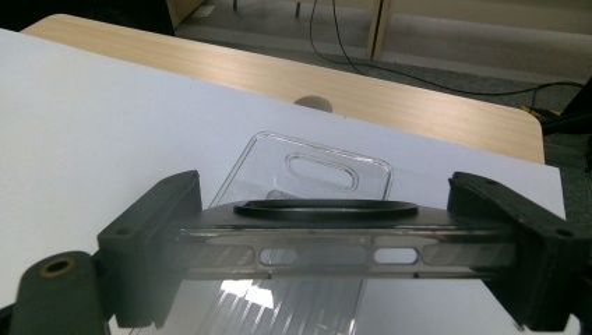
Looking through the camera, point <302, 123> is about 12.8 in away.
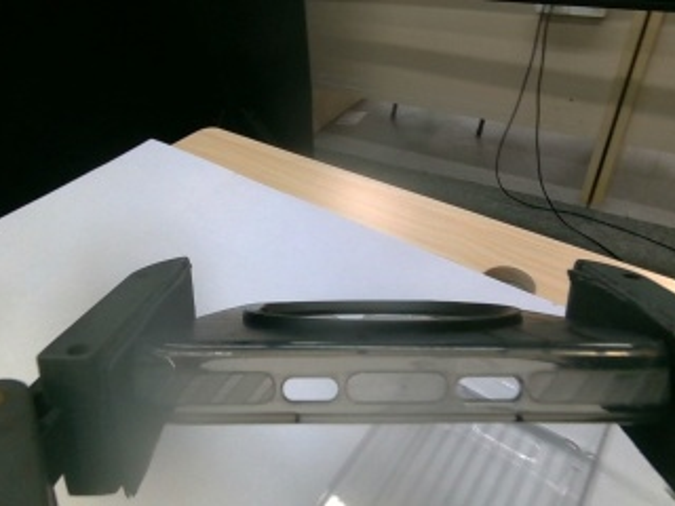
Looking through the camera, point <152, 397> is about 2.7 in away.
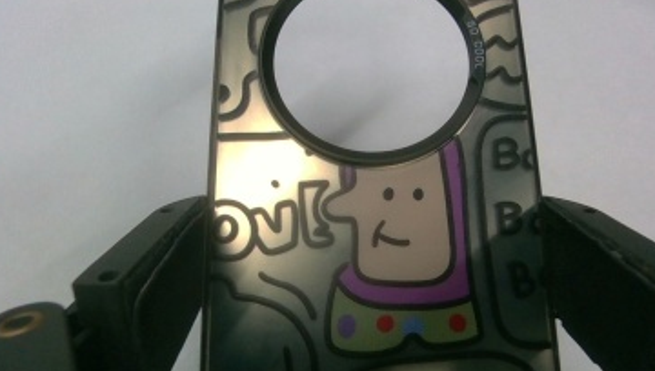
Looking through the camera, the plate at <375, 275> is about 3.2 in away.
